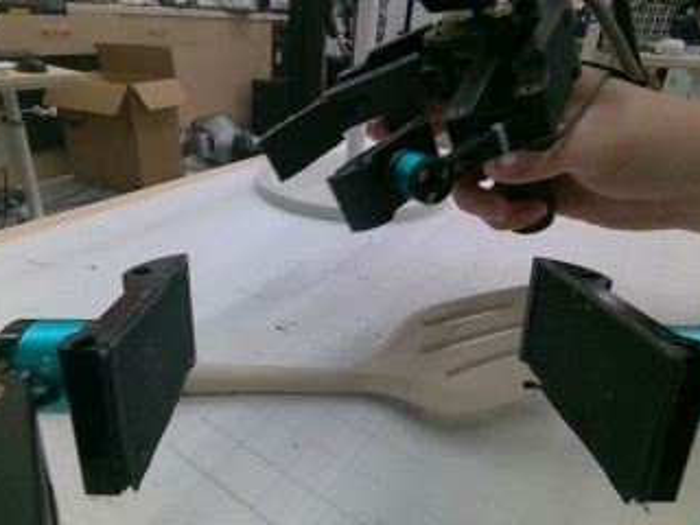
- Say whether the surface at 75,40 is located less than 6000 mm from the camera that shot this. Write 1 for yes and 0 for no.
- 1
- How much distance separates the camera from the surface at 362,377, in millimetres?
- around 236 mm
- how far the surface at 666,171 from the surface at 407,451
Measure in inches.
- around 6.4 in
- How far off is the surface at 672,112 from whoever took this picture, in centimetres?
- around 21.1 cm
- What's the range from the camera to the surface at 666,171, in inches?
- around 8.4 in
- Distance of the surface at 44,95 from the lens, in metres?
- around 2.073 m
